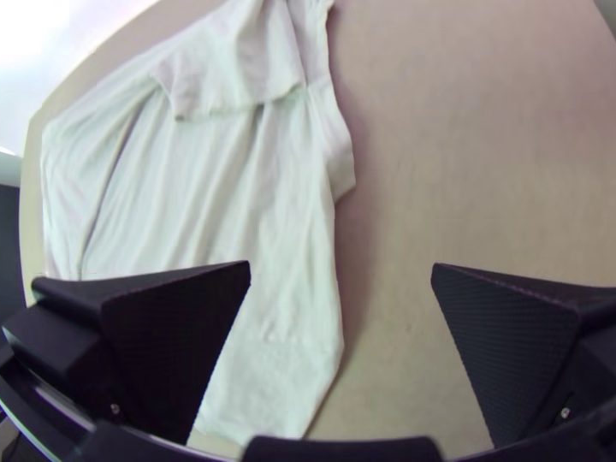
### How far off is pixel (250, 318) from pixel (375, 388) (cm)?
I'd say 12.3 centimetres.

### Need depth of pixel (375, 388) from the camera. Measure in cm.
It's 21.7 centimetres away.

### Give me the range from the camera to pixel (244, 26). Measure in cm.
Pixel (244, 26) sits about 25.8 centimetres away.

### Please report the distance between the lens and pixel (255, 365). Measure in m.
Maybe 0.252 metres.

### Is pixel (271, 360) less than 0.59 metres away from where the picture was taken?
Yes.

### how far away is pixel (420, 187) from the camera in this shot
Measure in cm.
The camera is 20.4 centimetres from pixel (420, 187).

